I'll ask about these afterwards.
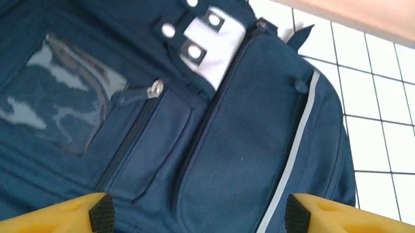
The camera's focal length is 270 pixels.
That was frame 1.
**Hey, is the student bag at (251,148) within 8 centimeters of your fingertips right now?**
no

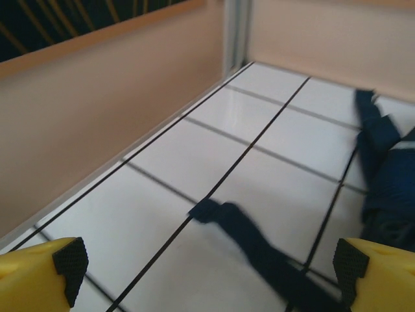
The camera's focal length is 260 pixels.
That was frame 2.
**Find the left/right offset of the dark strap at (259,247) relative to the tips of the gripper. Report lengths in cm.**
right by 4.0 centimeters

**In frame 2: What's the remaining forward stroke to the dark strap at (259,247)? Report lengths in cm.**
8.0 centimeters

